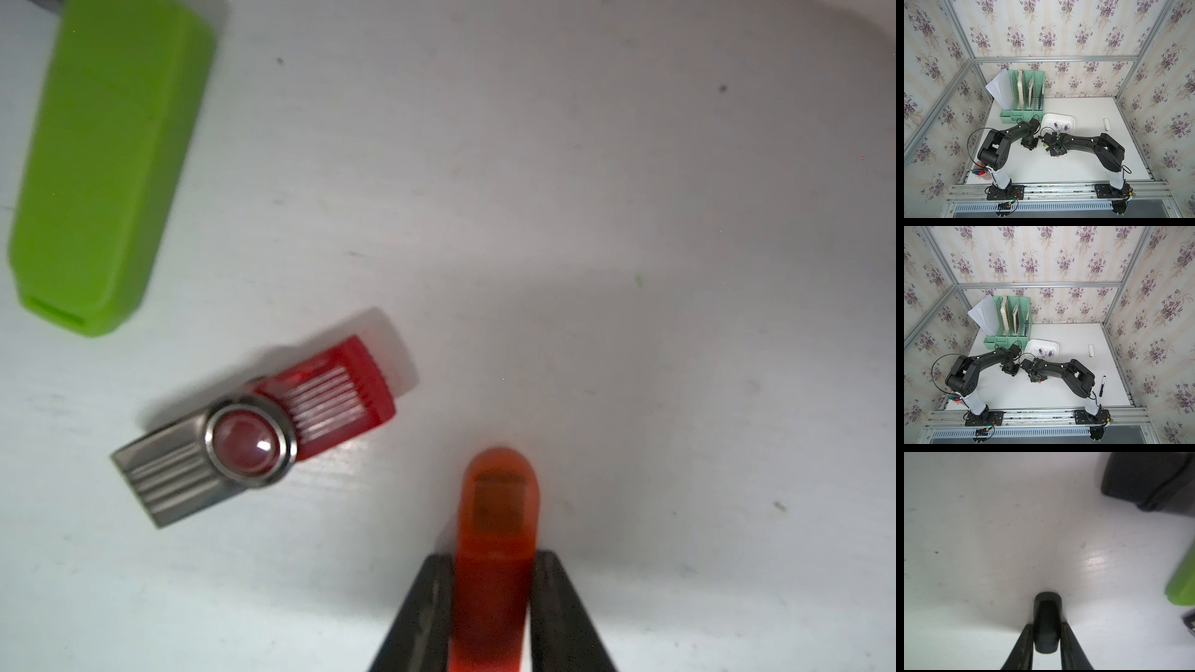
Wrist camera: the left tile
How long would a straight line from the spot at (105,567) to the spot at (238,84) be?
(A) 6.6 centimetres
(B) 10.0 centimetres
(B)
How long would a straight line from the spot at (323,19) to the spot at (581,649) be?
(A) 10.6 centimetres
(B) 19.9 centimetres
(A)
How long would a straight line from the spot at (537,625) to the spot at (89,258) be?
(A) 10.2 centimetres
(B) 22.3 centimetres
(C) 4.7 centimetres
(A)
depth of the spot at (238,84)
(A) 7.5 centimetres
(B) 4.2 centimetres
(A)
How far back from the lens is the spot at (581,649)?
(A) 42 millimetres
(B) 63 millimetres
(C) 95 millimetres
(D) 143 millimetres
(B)
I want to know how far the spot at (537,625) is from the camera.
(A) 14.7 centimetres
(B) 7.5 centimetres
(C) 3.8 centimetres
(B)
